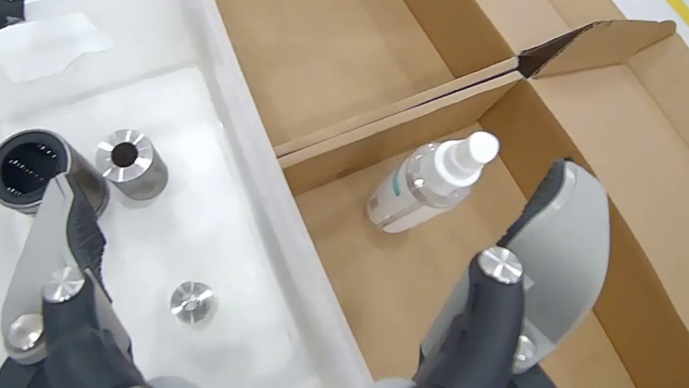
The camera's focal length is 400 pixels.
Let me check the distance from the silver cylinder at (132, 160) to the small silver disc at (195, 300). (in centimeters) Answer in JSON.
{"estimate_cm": 10.4}

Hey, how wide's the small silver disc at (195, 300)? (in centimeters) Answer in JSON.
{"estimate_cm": 2.7}

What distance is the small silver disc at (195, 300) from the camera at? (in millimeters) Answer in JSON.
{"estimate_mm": 235}

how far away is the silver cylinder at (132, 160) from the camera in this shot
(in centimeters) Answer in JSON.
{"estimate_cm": 27.0}

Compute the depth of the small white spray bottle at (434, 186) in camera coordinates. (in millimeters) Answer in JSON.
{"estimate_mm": 215}

